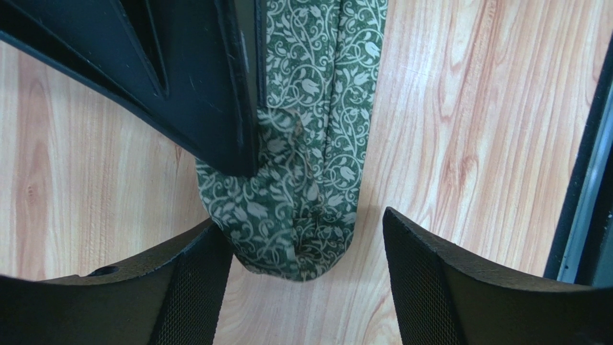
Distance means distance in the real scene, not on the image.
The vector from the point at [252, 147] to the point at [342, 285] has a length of 10 cm.
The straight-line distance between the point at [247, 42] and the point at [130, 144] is 10 cm.
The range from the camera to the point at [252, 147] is 9 cm.
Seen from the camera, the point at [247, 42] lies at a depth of 7 cm.
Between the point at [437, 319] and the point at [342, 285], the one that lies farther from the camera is the point at [342, 285].
